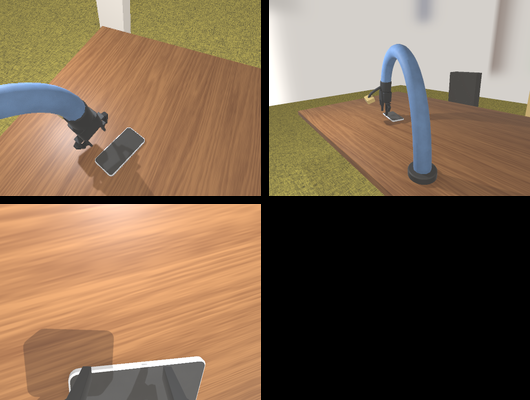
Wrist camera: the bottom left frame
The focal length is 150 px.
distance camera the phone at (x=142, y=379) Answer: Somewhere near 0.164 m.
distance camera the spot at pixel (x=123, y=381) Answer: Somewhere near 0.160 m.
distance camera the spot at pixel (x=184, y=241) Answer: Somewhere near 0.133 m.
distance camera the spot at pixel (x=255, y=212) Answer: Somewhere near 0.138 m.
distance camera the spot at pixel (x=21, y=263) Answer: Somewhere near 0.112 m.
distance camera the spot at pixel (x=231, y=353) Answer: Somewhere near 0.193 m.
